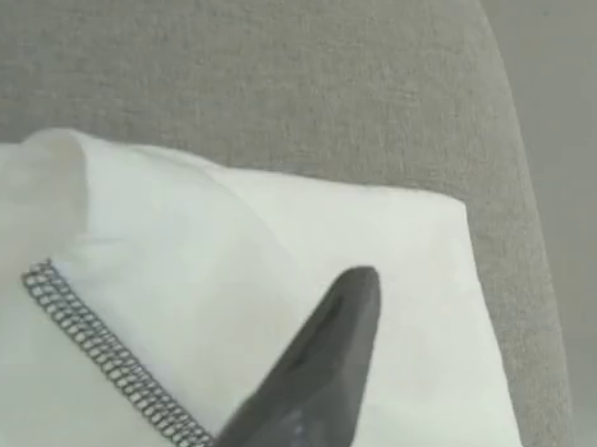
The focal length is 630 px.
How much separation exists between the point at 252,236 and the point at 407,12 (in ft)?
0.52

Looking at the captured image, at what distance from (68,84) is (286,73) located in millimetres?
76

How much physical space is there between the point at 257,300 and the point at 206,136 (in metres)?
0.07

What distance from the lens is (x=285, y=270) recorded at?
0.666ft

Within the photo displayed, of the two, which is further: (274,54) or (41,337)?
(274,54)

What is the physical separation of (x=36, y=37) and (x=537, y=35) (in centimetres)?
77.8

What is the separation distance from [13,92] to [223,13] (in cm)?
7.9

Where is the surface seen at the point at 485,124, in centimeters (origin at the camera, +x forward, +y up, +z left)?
(29.1, 4.8, -8.7)

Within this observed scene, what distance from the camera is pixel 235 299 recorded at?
0.626ft

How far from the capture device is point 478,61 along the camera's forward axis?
1.012ft

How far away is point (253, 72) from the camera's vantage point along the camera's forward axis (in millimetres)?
255

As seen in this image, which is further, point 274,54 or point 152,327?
point 274,54

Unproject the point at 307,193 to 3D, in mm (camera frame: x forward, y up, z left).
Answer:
(222, 10, -4)

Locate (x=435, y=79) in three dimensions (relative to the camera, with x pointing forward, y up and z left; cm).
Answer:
(29.1, 6.7, -6.3)

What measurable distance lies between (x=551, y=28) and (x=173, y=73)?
0.78 m

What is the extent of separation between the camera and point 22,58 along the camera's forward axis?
0.745 ft

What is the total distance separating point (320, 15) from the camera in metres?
0.28

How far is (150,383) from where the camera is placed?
6.84 inches

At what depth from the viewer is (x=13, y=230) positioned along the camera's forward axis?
7.43 inches

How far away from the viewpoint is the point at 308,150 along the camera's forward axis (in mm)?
251
